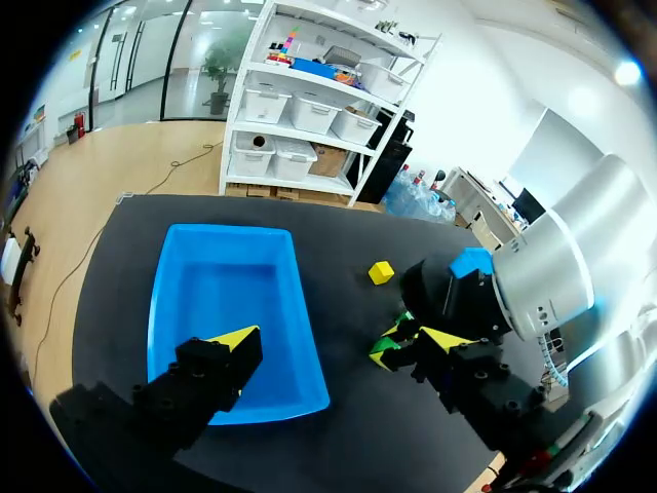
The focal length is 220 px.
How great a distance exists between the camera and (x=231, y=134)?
43.50 inches

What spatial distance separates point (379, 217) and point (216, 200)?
395 mm

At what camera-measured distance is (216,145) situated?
1744 millimetres

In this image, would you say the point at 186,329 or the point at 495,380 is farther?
the point at 186,329

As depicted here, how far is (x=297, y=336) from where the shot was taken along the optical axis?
22.7 cm

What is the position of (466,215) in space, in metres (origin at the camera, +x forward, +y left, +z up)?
(2.759, -1.884, 0.530)

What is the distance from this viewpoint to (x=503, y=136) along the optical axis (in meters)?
2.168

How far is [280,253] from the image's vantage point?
300mm

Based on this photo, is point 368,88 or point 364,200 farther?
point 364,200

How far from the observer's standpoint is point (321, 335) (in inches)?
11.23

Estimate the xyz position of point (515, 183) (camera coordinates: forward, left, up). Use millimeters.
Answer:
(2648, -3041, 1164)

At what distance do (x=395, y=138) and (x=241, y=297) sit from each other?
5.920 feet

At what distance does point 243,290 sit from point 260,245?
67 mm

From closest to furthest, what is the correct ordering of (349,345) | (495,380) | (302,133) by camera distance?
(495,380) < (349,345) < (302,133)

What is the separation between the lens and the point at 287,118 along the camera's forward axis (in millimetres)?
1317

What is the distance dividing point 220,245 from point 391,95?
60.91 inches

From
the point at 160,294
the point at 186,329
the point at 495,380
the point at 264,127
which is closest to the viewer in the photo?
the point at 495,380

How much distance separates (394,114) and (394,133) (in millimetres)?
253

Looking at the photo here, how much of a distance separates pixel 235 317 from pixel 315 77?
137.8 cm

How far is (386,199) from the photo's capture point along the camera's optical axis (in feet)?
6.854

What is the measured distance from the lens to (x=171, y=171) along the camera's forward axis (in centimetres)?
129.3

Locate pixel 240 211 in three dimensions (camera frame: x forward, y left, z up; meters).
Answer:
(0.376, 0.186, 0.076)
